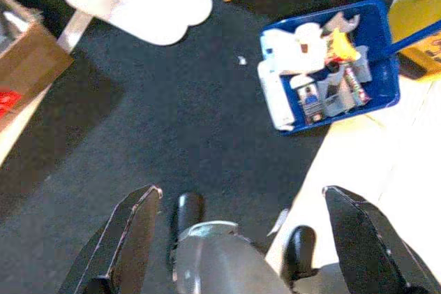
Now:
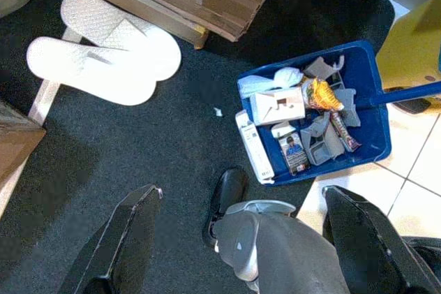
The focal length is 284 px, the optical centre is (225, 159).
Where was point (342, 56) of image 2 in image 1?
[357, 15]
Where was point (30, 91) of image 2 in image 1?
[61, 19]
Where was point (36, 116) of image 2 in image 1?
[64, 44]
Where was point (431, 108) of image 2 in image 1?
[427, 75]
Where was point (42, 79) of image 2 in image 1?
[75, 10]
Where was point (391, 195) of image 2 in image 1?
[393, 156]
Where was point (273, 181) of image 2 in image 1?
[291, 128]
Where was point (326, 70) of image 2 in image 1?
[343, 26]
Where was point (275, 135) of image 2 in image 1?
[294, 86]
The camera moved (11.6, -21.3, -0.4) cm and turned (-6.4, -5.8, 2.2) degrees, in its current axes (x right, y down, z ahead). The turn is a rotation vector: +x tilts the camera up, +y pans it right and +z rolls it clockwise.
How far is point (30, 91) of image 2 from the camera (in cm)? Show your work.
Match in image 1: (61, 19)
Lens distortion: small
With the camera's turn undone = (61, 19) rotated by (6.4, 5.8, -2.2) degrees = (83, -8)
Shift in y = -8 − 91 = -99 px
Pixels from centre = -8 − 159 = -167 px
Depth = (focal length × move down − pixels from centre × move ahead) ÷ shift = (284 × (-21.3) − (-167) × (-0.4)) ÷ (-99) = (-6049.2 − 66.8) ÷ (-99) = -6116 ÷ (-99) = 61.8 cm
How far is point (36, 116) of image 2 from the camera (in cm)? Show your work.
Match in image 1: (64, 44)
Lens distortion: small
With the camera's turn undone = (64, 44) rotated by (6.4, 5.8, -2.2) degrees = (88, 18)
Shift in y = 18 − 116 = -98 px
Pixels from centre = 18 − 159 = -141 px
Depth = (focal length × move down − pixels from centre × move ahead) ÷ shift = (284 × (-21.3) − (-141) × (-0.4)) ÷ (-98) = (-6049.2 − 56.4) ÷ (-98) = -6105.6 ÷ (-98) = 62.3 cm
